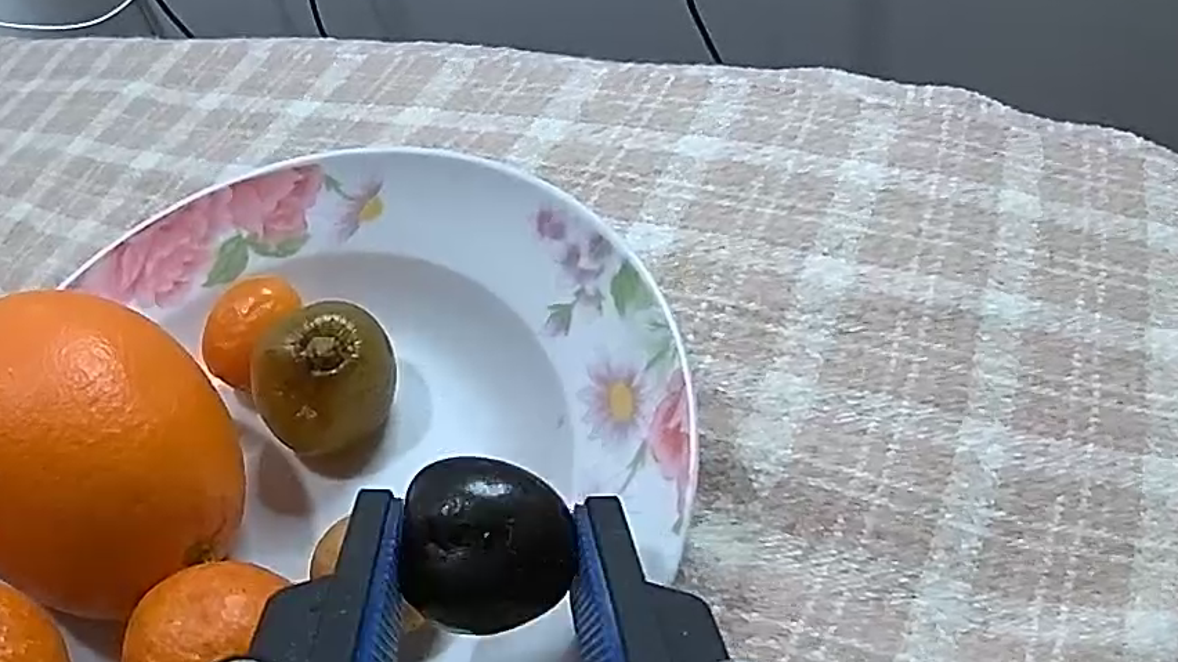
In pixel coordinates where y counts downward from the top row, which of the brown round fruit at 328,358 or the small orange at 197,619 has the smaller y value?
Answer: the brown round fruit
Trimming one side off the image so that the small orange at 197,619 stays in, which side goes, the left or right?
Answer: right
